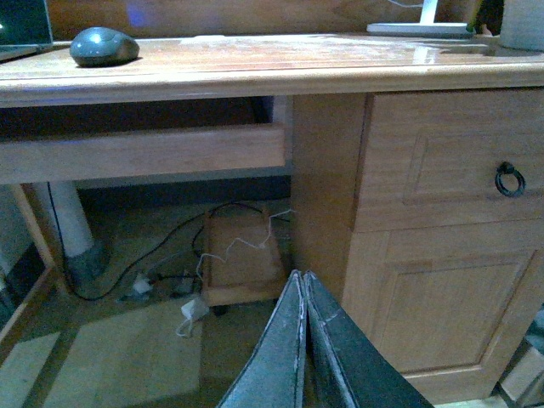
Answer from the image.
1. Is the mouse located at 104,45 found on the right side of the jaws from the camera's view? True or false?
False.
2. Would the hand remain short of the pull-out tray located at 144,150 following a 20 cm forward move along its axis? True or false?
True.
3. Compared with the jaws, is the pull-out tray located at 144,150 on the left or the right?
Left.
4. Please tell me how far I should go up or down in the gripper frame to center on the mouse located at 104,45. Use cm.
3.9 cm up.
5. How far forward, along the gripper's axis, is the mouse located at 104,45 from the tips of the jaws, in cm?
34.2 cm.
